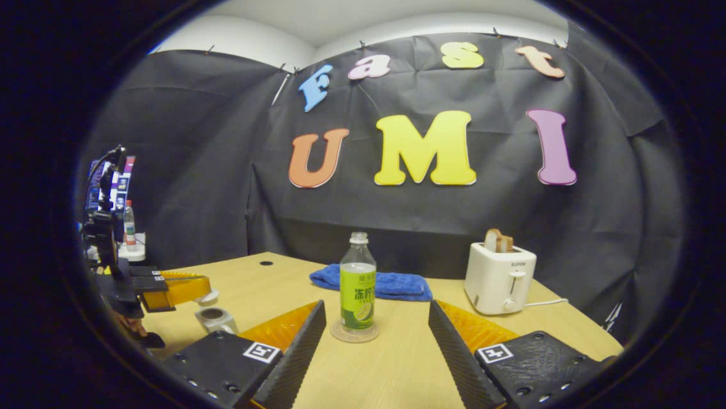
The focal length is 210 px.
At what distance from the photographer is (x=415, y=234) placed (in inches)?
26.85

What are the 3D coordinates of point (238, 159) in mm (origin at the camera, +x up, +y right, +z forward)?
(306, -694, 1012)

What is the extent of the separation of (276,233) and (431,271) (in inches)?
27.98

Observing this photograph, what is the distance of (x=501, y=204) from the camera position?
564 mm

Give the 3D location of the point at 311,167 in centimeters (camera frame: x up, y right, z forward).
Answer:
(19.2, -22.5, 90.8)

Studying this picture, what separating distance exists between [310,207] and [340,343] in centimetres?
67.1

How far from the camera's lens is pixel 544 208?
1.605 feet

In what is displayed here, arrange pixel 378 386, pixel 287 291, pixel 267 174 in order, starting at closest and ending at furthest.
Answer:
pixel 378 386 → pixel 287 291 → pixel 267 174

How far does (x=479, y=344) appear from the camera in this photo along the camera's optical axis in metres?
0.068

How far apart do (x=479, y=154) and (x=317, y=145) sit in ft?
2.193

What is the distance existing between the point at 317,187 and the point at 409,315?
66.5cm

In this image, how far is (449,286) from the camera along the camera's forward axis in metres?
0.559

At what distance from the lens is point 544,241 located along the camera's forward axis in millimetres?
482

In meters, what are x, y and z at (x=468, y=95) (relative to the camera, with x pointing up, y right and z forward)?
(0.481, 0.379, 0.626)

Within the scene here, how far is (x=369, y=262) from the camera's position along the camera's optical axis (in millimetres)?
313

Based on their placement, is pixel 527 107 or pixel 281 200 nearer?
pixel 527 107

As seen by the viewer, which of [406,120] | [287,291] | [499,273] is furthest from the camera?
[406,120]

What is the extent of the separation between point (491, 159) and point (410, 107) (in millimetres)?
378

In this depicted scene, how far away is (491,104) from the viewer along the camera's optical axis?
0.582 metres

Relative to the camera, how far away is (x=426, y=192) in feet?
2.230

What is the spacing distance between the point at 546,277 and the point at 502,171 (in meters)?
0.437

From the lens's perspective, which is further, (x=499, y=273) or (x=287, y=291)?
(x=287, y=291)
